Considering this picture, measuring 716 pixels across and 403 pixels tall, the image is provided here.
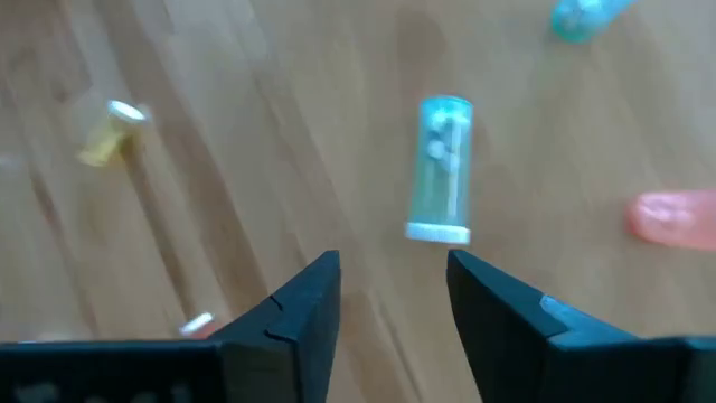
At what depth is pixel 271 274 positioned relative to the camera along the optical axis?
0.34 meters

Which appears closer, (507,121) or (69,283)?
(507,121)

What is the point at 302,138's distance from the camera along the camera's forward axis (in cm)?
33.5

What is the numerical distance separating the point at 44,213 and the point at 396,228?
355mm

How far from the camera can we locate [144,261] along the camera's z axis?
0.35 metres

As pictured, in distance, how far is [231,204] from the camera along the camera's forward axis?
1.120 ft

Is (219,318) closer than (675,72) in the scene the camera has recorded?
No

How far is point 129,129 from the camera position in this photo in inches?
13.94

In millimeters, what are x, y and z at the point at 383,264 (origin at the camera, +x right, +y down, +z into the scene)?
(16, 57, 327)

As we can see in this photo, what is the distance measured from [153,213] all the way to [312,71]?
0.673 feet

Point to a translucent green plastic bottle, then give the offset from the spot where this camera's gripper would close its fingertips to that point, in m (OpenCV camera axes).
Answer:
(440, 168), offset (0.025, -0.034, 0.065)

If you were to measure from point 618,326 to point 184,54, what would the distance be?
1.313 ft

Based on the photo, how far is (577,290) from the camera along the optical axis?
6.70 inches

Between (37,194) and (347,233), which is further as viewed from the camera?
(37,194)

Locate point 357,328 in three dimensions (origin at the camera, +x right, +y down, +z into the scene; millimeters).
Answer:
(-7, 115, 328)

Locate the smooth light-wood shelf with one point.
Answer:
(280, 134)

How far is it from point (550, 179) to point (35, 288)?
47.2cm

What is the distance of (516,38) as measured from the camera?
174 millimetres

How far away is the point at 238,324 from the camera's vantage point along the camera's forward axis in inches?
2.49
